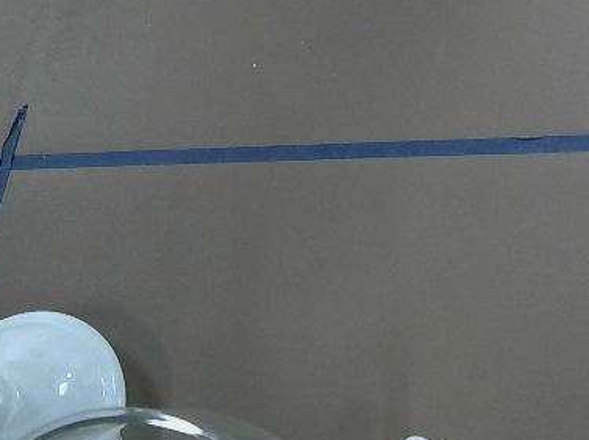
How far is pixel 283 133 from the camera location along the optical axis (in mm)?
403

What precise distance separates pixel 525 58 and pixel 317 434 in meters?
0.223

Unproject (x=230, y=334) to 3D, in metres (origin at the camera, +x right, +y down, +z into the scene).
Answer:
(-0.031, 0.057, 0.359)

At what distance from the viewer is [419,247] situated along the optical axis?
1.157 ft

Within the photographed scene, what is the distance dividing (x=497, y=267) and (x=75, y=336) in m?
0.206

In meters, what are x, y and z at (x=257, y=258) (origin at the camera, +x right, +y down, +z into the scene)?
(-0.019, 0.020, 0.374)

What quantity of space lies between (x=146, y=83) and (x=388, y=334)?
0.216 metres

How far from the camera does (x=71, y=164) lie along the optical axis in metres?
0.432

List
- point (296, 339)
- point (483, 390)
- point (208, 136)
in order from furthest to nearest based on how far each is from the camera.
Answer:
point (208, 136) → point (296, 339) → point (483, 390)

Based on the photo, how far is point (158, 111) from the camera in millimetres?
433

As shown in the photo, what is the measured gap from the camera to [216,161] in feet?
1.335

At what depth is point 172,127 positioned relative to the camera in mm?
425

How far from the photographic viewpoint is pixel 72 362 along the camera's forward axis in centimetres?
35.1

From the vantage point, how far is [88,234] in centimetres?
40.7

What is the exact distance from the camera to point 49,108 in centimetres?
45.6

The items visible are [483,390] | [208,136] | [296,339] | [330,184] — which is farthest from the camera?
[208,136]

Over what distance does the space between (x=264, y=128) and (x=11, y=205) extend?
5.99 inches

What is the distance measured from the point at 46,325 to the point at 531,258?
0.778 ft

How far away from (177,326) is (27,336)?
7.1 centimetres

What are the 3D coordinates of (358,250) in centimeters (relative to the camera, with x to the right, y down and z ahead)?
(3.2, 1.5, 36.1)

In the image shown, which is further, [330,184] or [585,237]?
[330,184]

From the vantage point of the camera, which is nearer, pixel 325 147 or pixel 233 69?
pixel 325 147

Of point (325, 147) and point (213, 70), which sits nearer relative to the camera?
point (325, 147)
